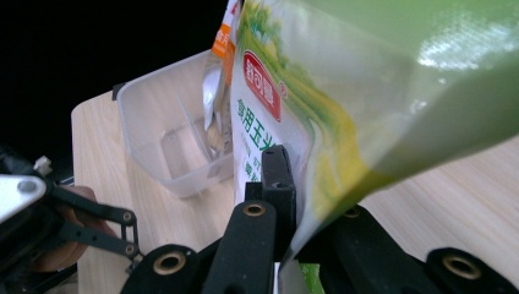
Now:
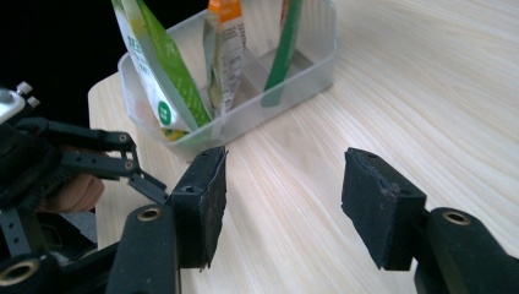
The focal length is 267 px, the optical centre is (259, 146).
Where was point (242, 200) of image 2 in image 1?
hidden
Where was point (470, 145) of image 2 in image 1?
[443, 201]
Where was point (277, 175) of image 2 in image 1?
hidden
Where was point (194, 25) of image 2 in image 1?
[193, 64]
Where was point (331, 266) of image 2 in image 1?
out of view
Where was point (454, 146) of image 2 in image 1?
[429, 201]
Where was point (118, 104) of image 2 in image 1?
[105, 128]
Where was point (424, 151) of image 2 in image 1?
[404, 203]
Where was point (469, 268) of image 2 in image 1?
on the gripper
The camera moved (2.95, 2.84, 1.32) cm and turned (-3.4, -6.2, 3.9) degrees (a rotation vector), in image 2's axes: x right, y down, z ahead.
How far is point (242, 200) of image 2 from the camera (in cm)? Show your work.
In image 1: hidden, so can't triangulate
Depth ≈ 27.6 cm
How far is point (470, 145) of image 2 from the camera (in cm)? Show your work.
In image 1: (443, 201)
Lens distortion: small
Corrected for the turn = (443, 201) rotated by (3.4, 6.2, -3.9) degrees = (490, 174)
Disparity in y = 174 - 145 = 29 px
Pixels from centre = 174 - 146 = 28 px
Depth = (focal length × move down - pixels from centre × move ahead) / disparity = (267 × 2.84 - 28 × 1.32) / 29 = (758.28 - 36.96) / 29 = 721.32 / 29 = 24.9 cm
